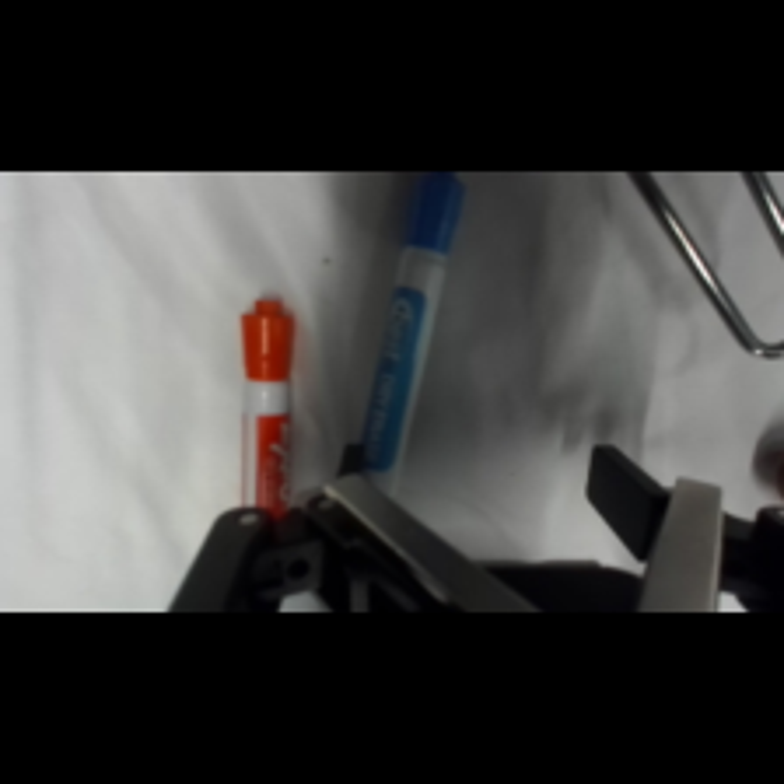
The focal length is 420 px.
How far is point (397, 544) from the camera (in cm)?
8.5
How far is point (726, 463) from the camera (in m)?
0.18
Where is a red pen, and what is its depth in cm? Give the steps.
Position in the image: (267, 334)
Opposite edges: (246, 409), (288, 409)
Apparent size = 288 - 246 = 42 px
Physical size: about 1.5 cm
Distance = focal length * physical size / apparent size = 420 * 1.5 / 42 = 15.0 cm
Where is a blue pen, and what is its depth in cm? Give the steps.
Position in the image: (439, 197)
Opposite edges: (388, 325), (429, 335)
Apparent size = sqrt((429 - 388)^2 + (335 - 325)^2) = 42 px
Physical size: about 1.5 cm
Distance = focal length * physical size / apparent size = 420 * 1.5 / 42 = 15.0 cm
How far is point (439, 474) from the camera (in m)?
0.18
